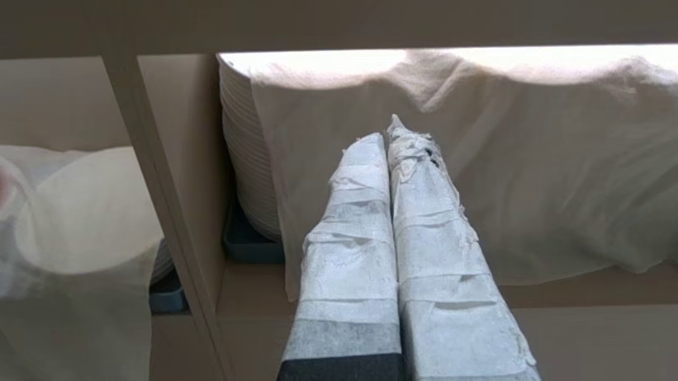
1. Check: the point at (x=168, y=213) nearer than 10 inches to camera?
No.
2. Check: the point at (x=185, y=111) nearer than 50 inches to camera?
Yes.
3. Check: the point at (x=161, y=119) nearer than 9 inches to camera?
No.
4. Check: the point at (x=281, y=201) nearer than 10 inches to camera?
No.
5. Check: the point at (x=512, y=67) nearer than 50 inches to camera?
Yes.
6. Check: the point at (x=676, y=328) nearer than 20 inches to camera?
No.
